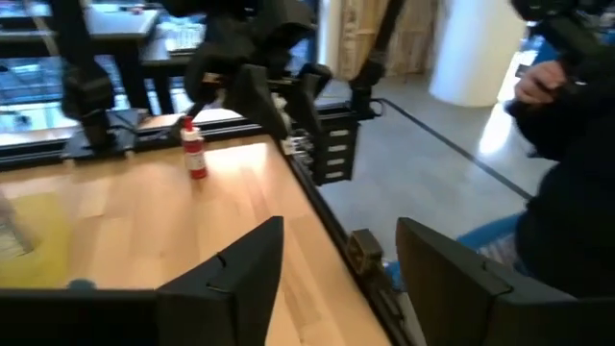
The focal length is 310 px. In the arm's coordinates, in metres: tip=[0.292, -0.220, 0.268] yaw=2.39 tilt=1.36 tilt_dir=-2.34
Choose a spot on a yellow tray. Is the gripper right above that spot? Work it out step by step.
Yellow tray: at (36, 269)
Where the gripper would land: below the picture
Offset right in the picture ≈ -0.328 m
Offset up in the picture ≈ 0.174 m
Picture right, in the arm's axes = (cos(yaw), sin(yaw)) = (cos(2.39), sin(2.39)) = (-0.731, 0.683)
Picture up, in the arm's axes = (-sin(yaw), cos(yaw)) = (-0.683, -0.731)
Move = offset right * picture right + offset up * picture up = -0.328 * (-0.731, 0.683) + 0.174 * (-0.683, -0.731) = (0.121, -0.351) m
Target = tip + move = (0.292, -0.220) + (0.121, -0.351) = (0.413, -0.571) m
Distance to move = sqrt(0.121^2 + (-0.351)^2) = 0.371 m
Lined up (within 0.02 m)? 0.371 >= 0.02, so no
